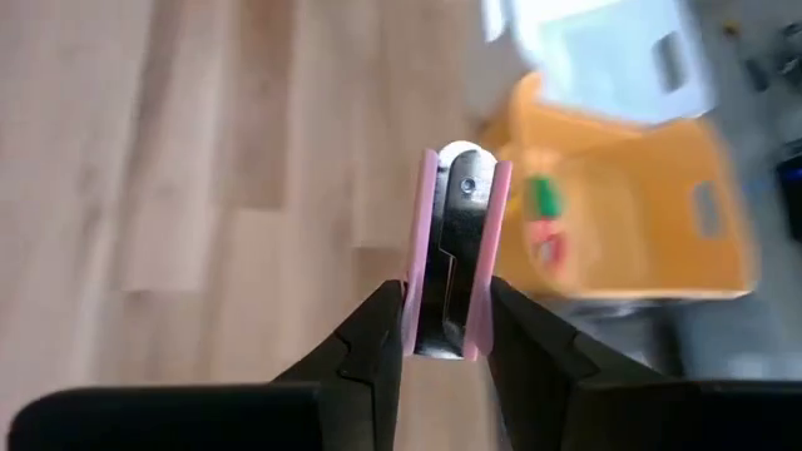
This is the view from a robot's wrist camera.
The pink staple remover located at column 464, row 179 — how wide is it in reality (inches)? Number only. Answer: 0.8
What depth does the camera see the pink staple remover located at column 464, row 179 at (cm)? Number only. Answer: 10.2
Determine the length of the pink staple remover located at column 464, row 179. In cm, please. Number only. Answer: 5.6
